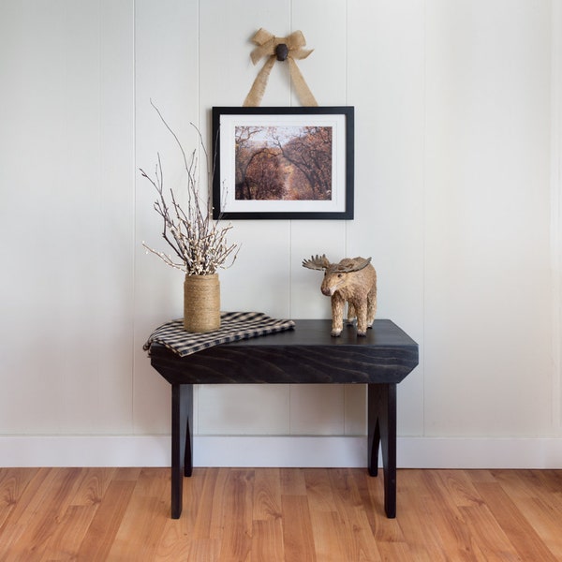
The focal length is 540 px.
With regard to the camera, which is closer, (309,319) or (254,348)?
(254,348)

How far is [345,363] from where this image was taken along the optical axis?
195 cm

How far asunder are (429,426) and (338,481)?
50cm

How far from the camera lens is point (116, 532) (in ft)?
6.19

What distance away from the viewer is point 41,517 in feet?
6.51

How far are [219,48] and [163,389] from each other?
60.4 inches

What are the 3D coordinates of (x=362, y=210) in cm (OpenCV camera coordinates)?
(37, -32, 239)

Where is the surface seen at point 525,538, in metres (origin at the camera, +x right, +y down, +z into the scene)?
(0.85, 0.89, 1.85)

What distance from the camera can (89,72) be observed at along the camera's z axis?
92.6 inches

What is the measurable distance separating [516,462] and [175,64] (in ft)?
7.65

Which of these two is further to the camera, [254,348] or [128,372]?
[128,372]

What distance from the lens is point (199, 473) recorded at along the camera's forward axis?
2.35 metres

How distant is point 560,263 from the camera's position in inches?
93.8

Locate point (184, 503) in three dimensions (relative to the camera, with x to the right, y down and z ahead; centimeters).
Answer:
(-38, 87, 209)

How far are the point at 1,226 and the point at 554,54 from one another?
254cm

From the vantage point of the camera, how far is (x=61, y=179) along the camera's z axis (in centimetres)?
237

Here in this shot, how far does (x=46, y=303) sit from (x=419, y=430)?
1775 mm

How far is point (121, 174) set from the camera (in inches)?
93.5

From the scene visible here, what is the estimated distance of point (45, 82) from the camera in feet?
7.72

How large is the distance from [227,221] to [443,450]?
1413 mm
